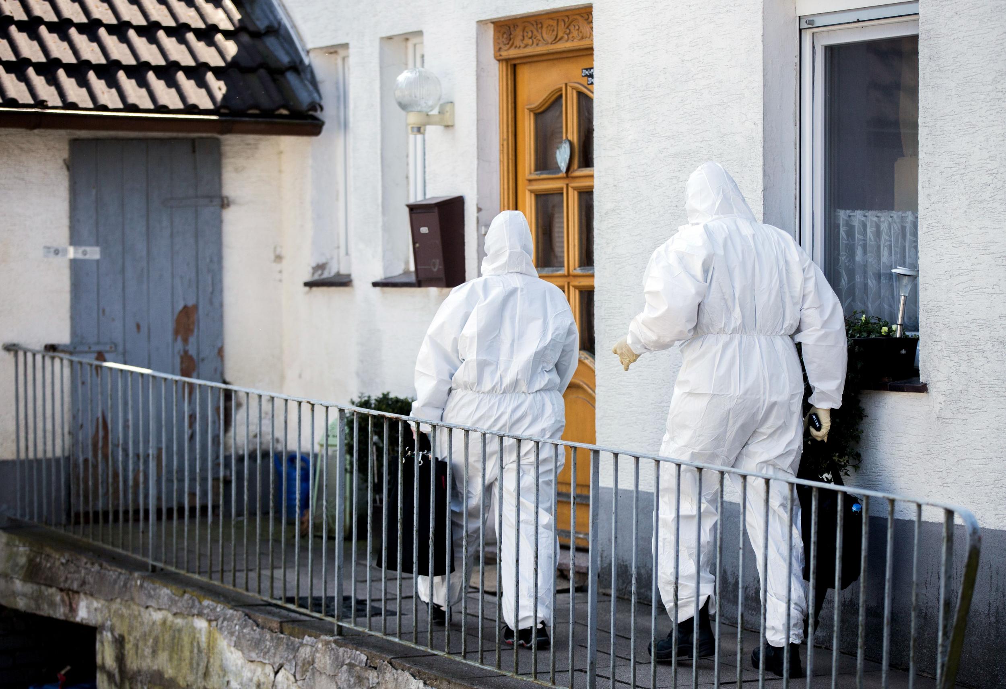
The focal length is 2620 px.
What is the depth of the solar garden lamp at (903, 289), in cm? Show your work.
Opposite edges: (896, 266), (902, 336)
Real size ≈ 28.4 cm
Apparent size = √((902 - 896)² + (336 - 266)²) = 70 px
Distance from the camera = focal length · real size / apparent size = 2620 · 28.4 / 70 = 1063.0 cm
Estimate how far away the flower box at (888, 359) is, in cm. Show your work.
Opposite edges: (850, 359), (915, 359)
Real size ≈ 25.3 cm
Apparent size = 915 - 850 = 65 px
Distance from the camera = focal length · real size / apparent size = 2620 · 25.3 / 65 = 1019.8 cm
